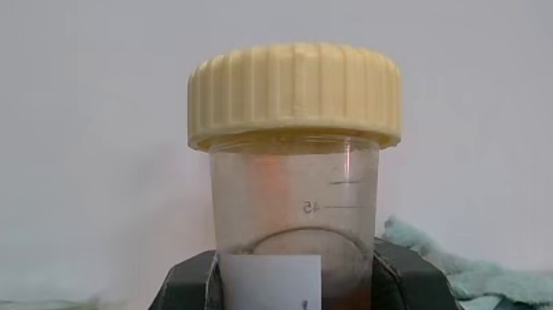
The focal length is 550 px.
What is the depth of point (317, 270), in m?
0.071
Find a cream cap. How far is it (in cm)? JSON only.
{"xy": [283, 86], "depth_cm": 6.9}
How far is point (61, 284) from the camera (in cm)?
57.1
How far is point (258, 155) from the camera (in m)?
0.076
